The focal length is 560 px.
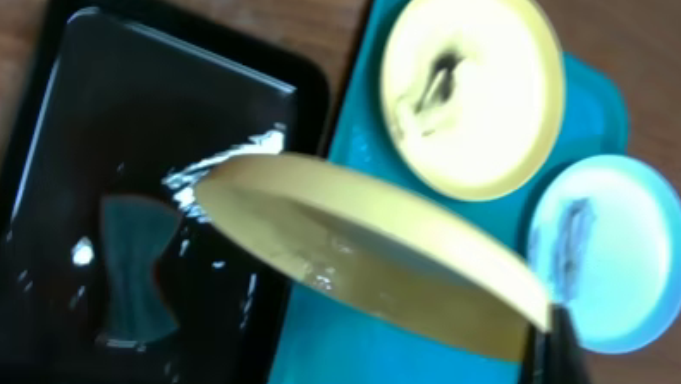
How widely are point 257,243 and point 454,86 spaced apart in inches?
9.98

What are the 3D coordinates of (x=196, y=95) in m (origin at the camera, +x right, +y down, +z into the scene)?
(-0.101, -0.067, 0.394)

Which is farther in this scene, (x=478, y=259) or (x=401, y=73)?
(x=401, y=73)

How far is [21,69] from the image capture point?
0.349 metres

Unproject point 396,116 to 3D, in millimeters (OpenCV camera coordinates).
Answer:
(45, -61, 461)

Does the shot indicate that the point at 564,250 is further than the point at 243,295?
Yes

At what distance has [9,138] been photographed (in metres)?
0.338

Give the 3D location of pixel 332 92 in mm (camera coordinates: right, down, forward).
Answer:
(-6, -78, 446)

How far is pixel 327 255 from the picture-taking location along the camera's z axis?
316 millimetres

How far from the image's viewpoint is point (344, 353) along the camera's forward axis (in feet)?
1.428

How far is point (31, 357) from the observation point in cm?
33.8

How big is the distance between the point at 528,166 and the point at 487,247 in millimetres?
331

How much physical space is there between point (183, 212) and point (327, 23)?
188mm

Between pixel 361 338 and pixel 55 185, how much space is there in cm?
25.0

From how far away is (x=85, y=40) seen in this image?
0.363 meters

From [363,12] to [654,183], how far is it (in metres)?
0.349

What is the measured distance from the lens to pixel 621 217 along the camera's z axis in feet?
1.871

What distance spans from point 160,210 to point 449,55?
273mm

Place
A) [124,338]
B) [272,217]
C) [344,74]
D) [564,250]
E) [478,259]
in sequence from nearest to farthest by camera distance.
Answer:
[478,259] → [272,217] → [124,338] → [344,74] → [564,250]

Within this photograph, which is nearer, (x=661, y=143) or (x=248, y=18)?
(x=248, y=18)

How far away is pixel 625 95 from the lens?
59.8cm

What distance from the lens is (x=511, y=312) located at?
260mm

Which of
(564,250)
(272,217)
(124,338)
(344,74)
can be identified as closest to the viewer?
(272,217)
